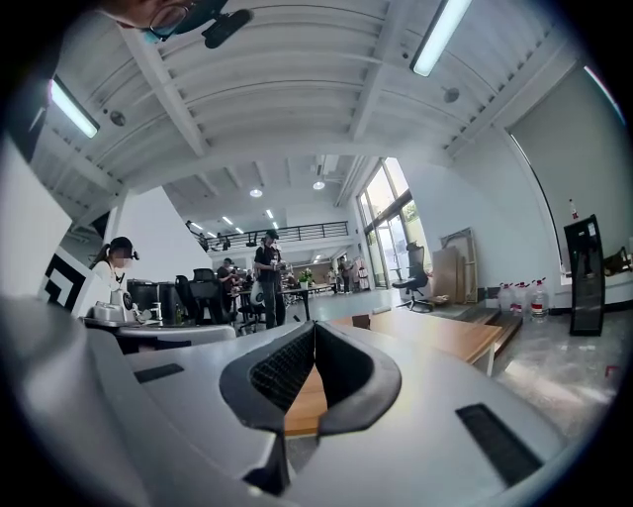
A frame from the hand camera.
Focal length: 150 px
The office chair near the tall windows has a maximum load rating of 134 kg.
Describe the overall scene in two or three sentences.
A fisheye view looks past a grey gripper with black jaws into a bright, high-ceilinged workspace with white walls and beams. Several people are working or standing among desks and office chairs on the left and in the background. On the right there are tall windows, a wooden tabletop and some large clear bottles near the wall.
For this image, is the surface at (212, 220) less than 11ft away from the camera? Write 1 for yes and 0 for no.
0
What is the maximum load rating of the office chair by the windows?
The office chair by the windows is rated for a maximum load of 134 kg.
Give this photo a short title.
Gripper's View of a Bright Workshop
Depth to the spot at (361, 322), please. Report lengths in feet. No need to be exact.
2ft
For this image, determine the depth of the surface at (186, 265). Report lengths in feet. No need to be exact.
11ft
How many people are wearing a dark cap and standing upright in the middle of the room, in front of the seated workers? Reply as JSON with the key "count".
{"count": 1}
